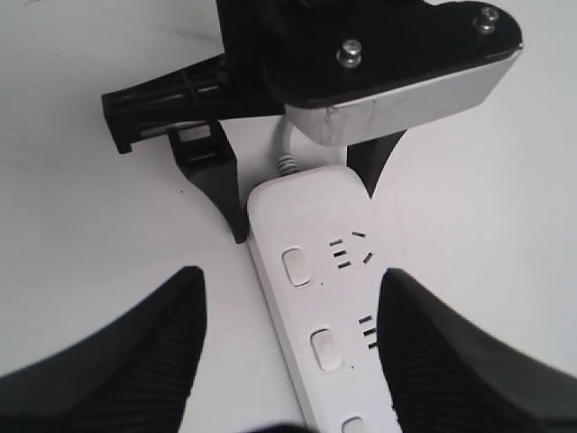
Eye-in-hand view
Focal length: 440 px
* **straight-line distance the switch near 326,349 to the power strip near 306,217:** 67mm
* **sensor-to-spot at 211,343 distance:** 234mm
* **farther from lens, the switch near 326,349 or the spot at 240,93:** The switch near 326,349
* **camera-nearest of the spot at 404,20 and the power strip near 306,217:** The spot at 404,20
* **nearer item, the spot at 538,289 vs the spot at 392,275:** The spot at 392,275
* **the spot at 125,17 depth value:** 286mm
* **distance camera to the spot at 479,131:** 321mm
